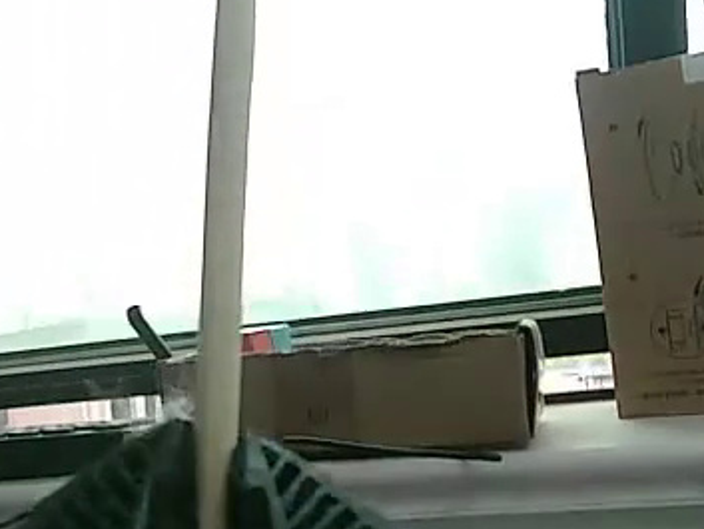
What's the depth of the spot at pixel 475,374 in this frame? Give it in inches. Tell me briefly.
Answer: In camera coordinates, the spot at pixel 475,374 has a depth of 16.3 in.
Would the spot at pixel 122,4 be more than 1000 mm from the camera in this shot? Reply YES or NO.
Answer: NO.
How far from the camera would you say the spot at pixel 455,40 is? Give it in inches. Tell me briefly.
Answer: The camera is separated from the spot at pixel 455,40 by 31.2 in.
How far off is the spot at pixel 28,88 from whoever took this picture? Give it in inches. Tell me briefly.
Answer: The estimated depth of the spot at pixel 28,88 from the camera is 33.4 in.
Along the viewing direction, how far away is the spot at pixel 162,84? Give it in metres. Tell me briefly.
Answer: Along the camera's viewing axis, the spot at pixel 162,84 is 0.832 m out.
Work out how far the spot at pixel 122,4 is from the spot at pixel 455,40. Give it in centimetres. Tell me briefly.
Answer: The distance from the spot at pixel 122,4 to the spot at pixel 455,40 is 30.5 cm.
